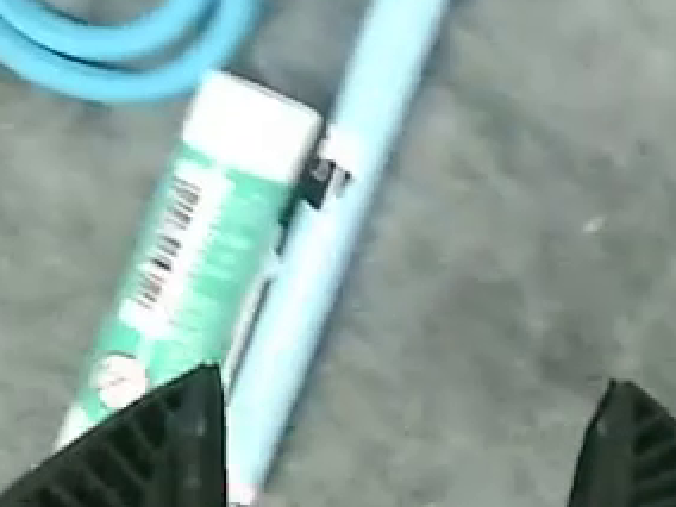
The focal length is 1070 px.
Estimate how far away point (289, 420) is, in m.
0.192
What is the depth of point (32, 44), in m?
0.175
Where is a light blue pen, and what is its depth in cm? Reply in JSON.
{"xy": [393, 70], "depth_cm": 17.4}
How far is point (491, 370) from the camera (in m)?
0.192
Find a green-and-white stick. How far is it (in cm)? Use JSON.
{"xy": [186, 274], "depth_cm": 17.0}
